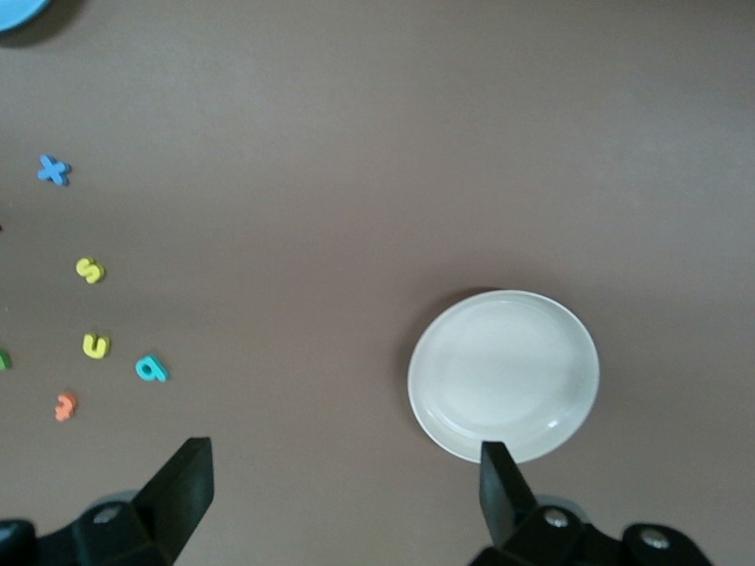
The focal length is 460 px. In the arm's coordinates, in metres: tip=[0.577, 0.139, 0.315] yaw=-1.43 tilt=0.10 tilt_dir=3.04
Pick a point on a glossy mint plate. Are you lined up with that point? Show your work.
Glossy mint plate: pixel (504, 368)
Going straight down, the gripper lands at: (373, 278)
Offset right in the image ~ 0.139 m
Offset up in the image ~ -0.100 m
Image right, in the arm's axes = (cos(yaw), sin(yaw)) = (cos(-1.43), sin(-1.43)) = (0.140, -0.990)
Image up, in the arm's axes = (-sin(yaw), cos(yaw)) = (0.990, 0.140)
Move = offset right * image right + offset up * image up = 0.139 * (0.140, -0.990) + (-0.100) * (0.990, 0.140) = (-0.080, -0.152) m
New position = tip + move = (0.577, 0.139) + (-0.080, -0.152) = (0.497, -0.013) m
Length of the move = sqrt((-0.080)**2 + (-0.152)**2) = 0.172 m
Lined up (within 0.02 m)? 0.172 >= 0.02, so no
